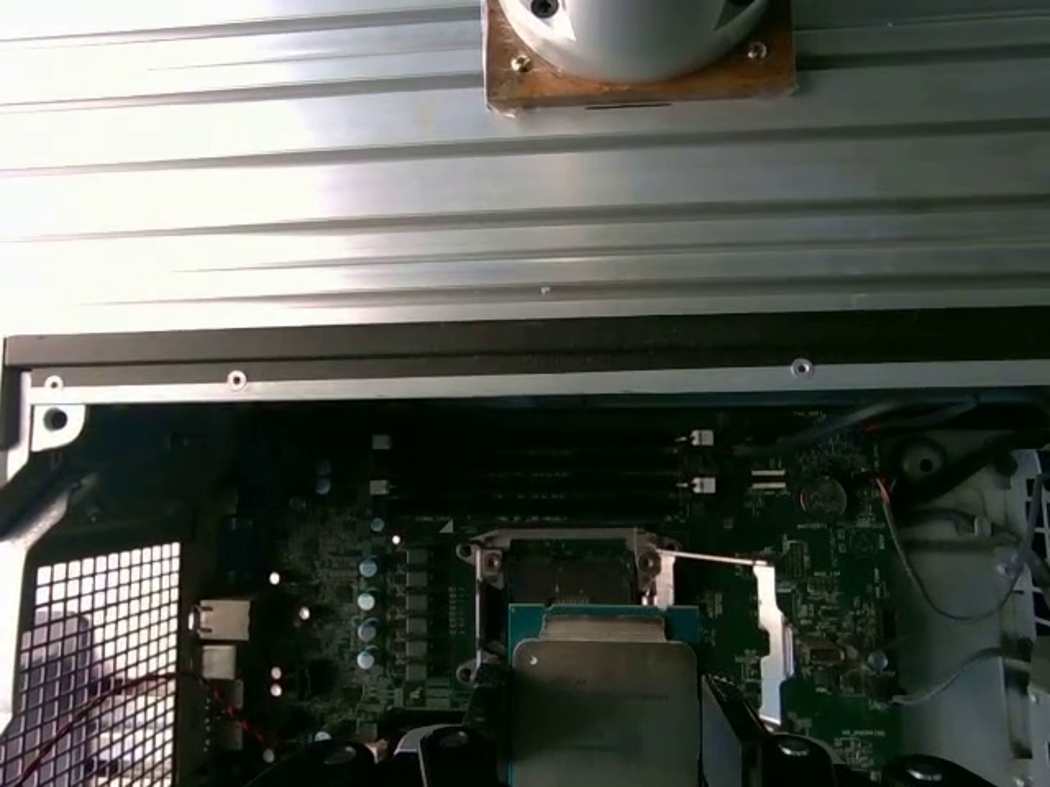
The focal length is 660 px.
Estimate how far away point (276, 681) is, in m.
0.294
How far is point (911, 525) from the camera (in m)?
0.302
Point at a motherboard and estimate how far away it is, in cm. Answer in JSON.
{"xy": [366, 504], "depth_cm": 30.6}
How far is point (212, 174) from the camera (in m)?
0.351
